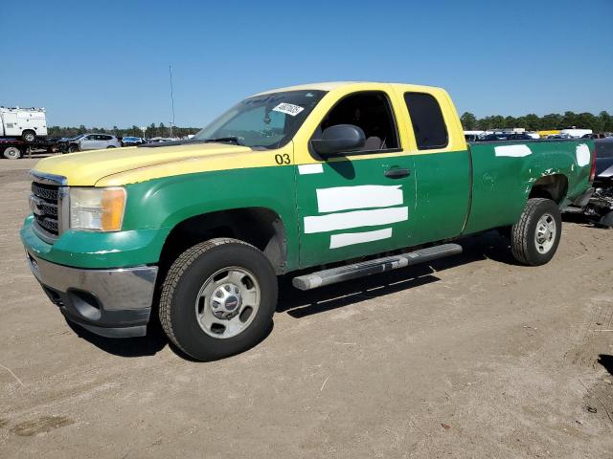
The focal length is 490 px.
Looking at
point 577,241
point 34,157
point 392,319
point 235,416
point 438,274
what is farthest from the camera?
point 34,157

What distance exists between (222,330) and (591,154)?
5295 mm

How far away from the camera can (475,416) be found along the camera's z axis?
2.69 meters

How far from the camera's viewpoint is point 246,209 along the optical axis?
3453mm

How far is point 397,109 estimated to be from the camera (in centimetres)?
430

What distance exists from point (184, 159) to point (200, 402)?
157 centimetres

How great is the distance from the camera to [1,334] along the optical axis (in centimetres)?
384

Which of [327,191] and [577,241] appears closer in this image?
[327,191]

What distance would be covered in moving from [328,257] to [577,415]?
195cm

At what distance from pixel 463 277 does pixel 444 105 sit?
1.89m

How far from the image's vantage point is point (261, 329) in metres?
3.50

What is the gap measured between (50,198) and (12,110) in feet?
125

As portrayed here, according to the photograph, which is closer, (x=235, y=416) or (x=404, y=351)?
(x=235, y=416)

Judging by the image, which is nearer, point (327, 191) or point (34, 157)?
point (327, 191)

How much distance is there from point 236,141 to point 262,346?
165 centimetres

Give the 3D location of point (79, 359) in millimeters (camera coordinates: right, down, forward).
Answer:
(-1605, 916, 3428)

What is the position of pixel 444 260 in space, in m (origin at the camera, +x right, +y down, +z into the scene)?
(1.74, 0.39, 6.11)

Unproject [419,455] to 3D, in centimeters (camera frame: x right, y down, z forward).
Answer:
(55, 110, 237)

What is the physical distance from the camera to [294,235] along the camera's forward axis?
3580mm

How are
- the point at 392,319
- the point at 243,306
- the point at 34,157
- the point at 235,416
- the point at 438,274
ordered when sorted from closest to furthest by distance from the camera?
1. the point at 235,416
2. the point at 243,306
3. the point at 392,319
4. the point at 438,274
5. the point at 34,157

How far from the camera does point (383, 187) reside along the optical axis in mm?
3982

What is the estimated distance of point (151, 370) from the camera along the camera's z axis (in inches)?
128

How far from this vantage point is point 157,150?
3580mm
